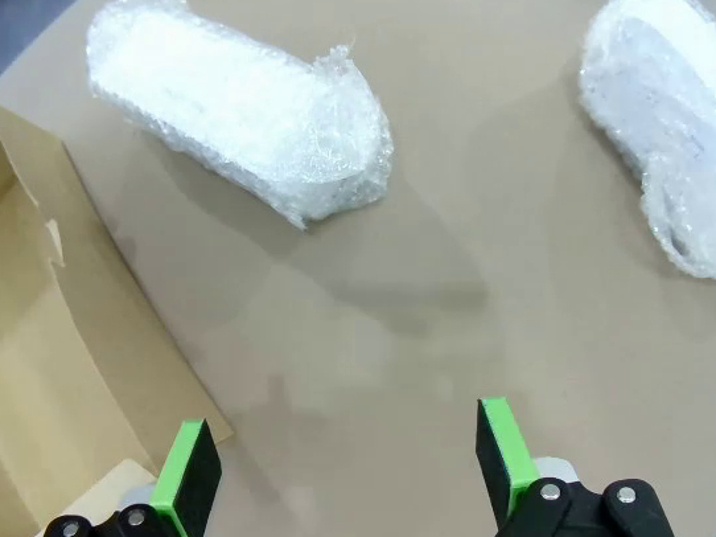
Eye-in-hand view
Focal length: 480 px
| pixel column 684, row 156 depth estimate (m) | 0.178 |
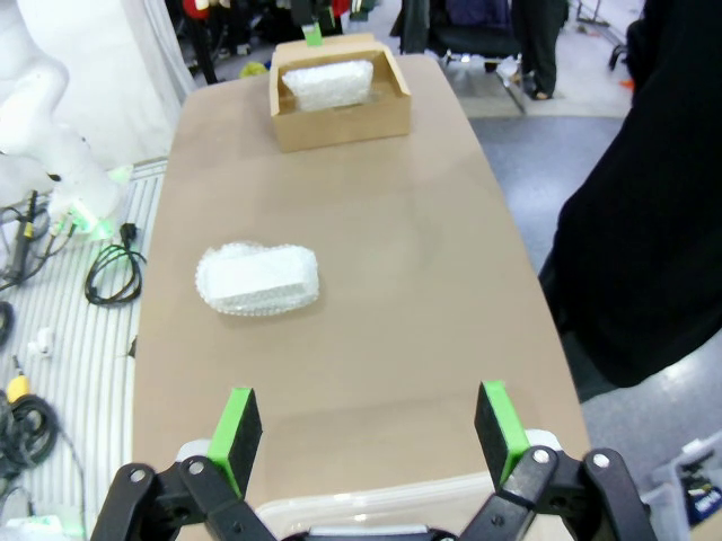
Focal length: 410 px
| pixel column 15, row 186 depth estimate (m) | 1.651 |
